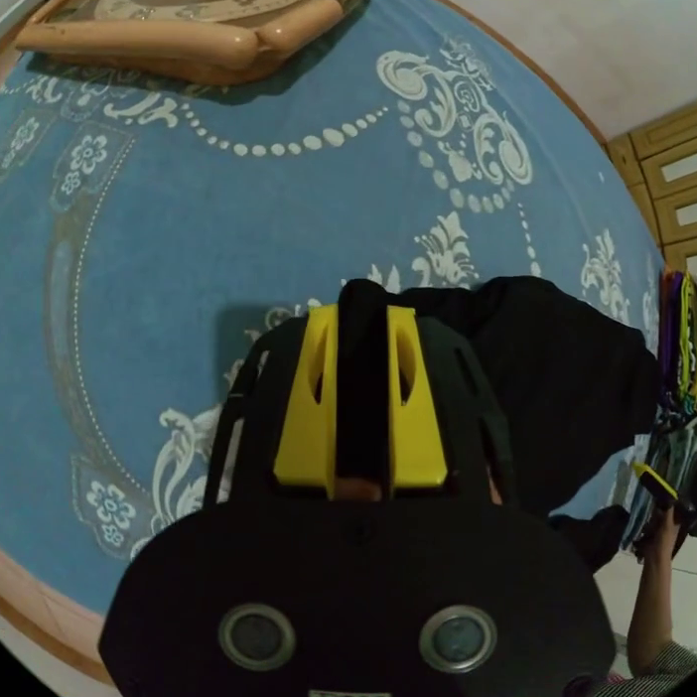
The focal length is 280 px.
What's the distance to point column 234, row 111 from the camera position? No need to be exact. -> 6 inches
For this image, determine the depth of point column 155, row 238. No need to be exact. -> 6 inches
How long would a straight line from point column 405, row 203 to point column 541, row 261 be? No need to be exact. -> 8 inches
Verify: point column 541, row 261 has smaller depth from the camera than point column 326, row 287. True or false? -> false
Point column 553, row 224 or point column 239, row 163, which one's closer? -> point column 239, row 163
20 inches — is point column 405, row 203 closer than that to the camera? True or false? -> true
Point column 553, row 224 from point column 155, row 238, distance? No need to be exact. -> 17 inches
